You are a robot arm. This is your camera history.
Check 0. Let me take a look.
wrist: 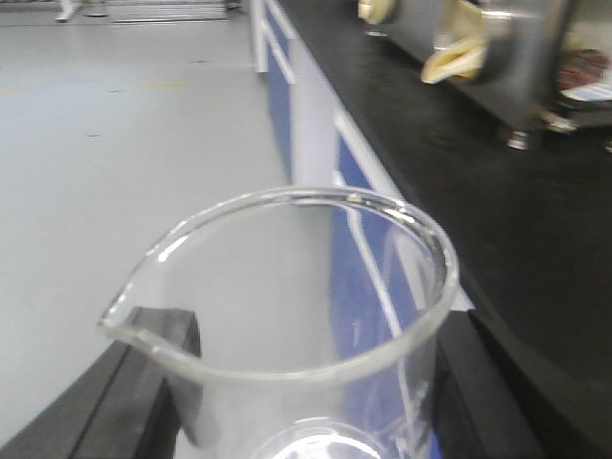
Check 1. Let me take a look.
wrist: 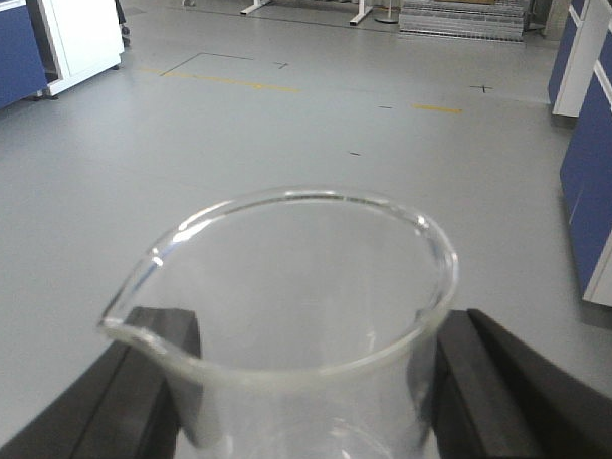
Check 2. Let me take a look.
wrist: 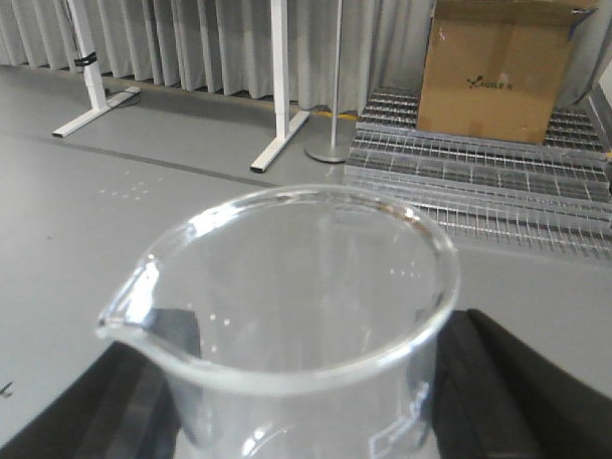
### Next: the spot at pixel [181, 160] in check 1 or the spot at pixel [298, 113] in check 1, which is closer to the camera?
The spot at pixel [181, 160] in check 1.

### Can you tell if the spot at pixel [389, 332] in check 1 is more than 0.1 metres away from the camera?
Yes.

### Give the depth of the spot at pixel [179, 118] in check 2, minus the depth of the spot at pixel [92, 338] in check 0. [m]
1.23 metres.

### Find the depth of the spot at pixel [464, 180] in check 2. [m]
1.89 metres.

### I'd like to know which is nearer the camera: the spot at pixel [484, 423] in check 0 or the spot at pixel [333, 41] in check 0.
The spot at pixel [484, 423] in check 0.

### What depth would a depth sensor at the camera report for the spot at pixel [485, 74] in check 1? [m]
3.30 metres.

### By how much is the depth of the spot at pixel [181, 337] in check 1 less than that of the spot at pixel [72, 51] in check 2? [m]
2.95 metres.

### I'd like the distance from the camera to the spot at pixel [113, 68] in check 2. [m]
3.03 metres.

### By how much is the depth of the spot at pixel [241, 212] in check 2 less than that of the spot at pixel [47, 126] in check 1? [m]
2.37 metres.

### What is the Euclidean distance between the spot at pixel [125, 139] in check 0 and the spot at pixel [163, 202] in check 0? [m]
0.65 metres.

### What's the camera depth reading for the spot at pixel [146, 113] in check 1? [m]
2.68 metres.

